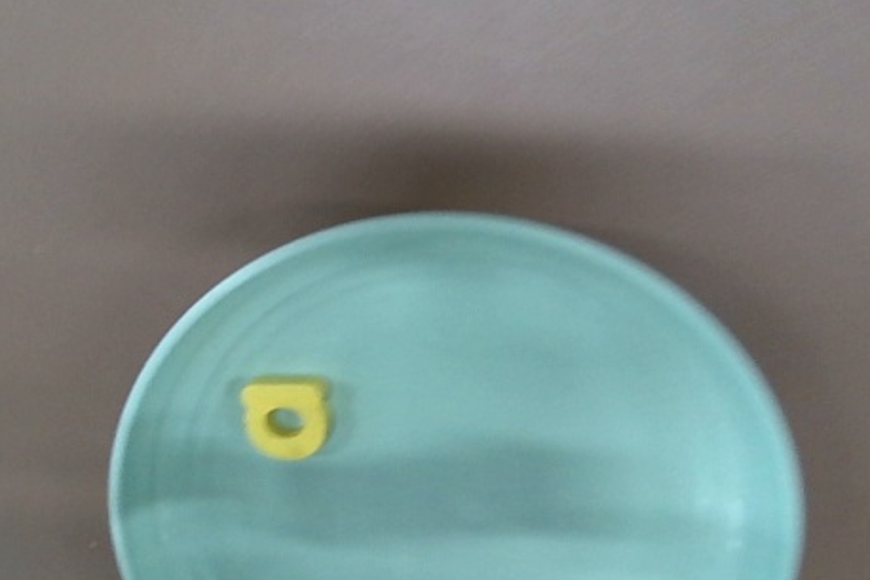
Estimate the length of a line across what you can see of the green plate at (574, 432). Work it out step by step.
Real size ≈ 19.3 cm
Opposite edges: (109, 507), (802, 507)
Size in the image = 802 − 109 = 693 px
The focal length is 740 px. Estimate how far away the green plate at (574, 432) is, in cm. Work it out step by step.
Depth = focal length × real size ÷ size in the image = 740 × 19.3 ÷ 693 = 20.6 cm
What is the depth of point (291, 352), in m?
0.210
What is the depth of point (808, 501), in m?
0.227
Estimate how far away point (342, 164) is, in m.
0.200
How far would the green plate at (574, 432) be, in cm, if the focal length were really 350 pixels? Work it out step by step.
Depth = focal length × real size ÷ size in the image = 350 × 19.3 ÷ 693 = 9.7 cm
